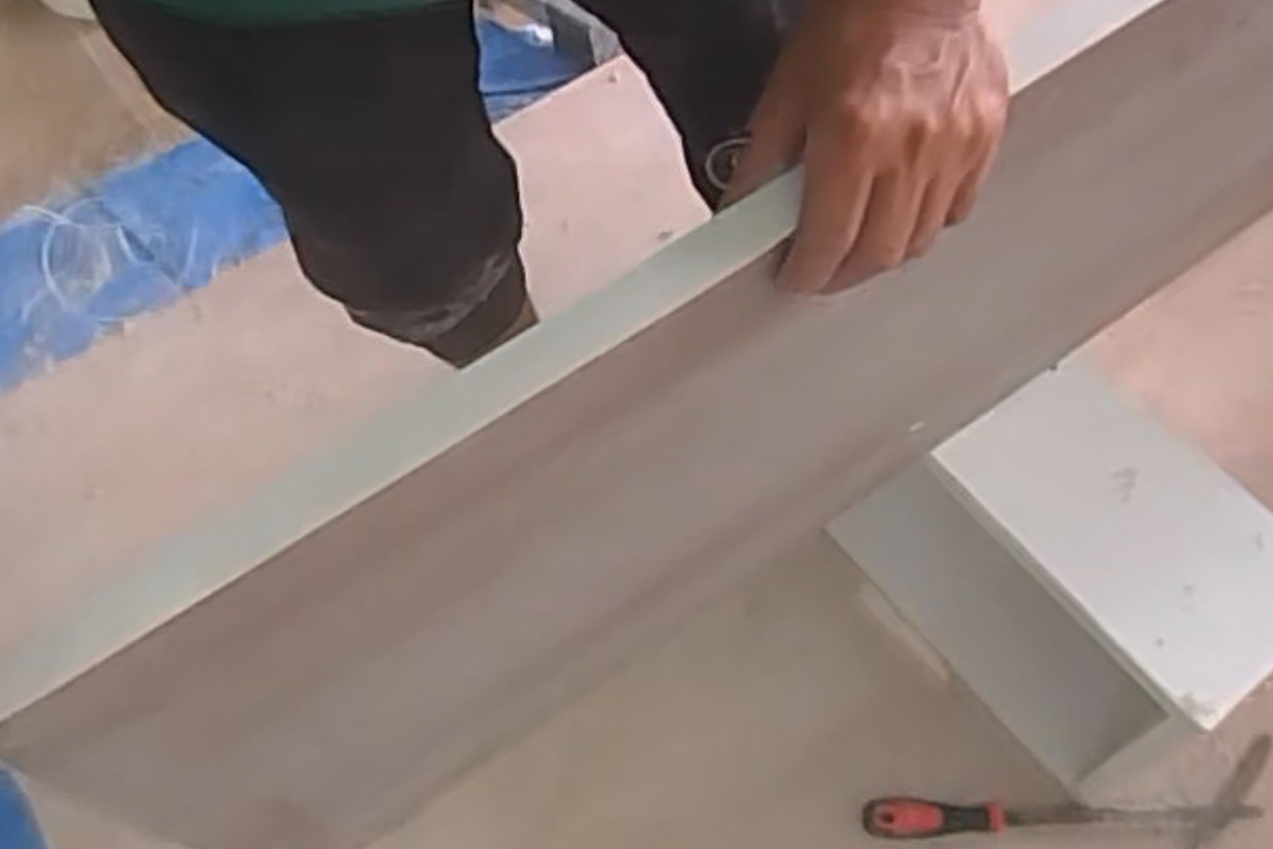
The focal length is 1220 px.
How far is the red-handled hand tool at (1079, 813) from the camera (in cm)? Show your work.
Edges: (860, 816), (1259, 816)
Real size across the view ≈ 31.5 cm
Size in the image = 1259 − 860 = 399 px
Distance from the camera = focal length × real size ÷ size in the image = 1220 × 31.5 ÷ 399 = 96.3 cm
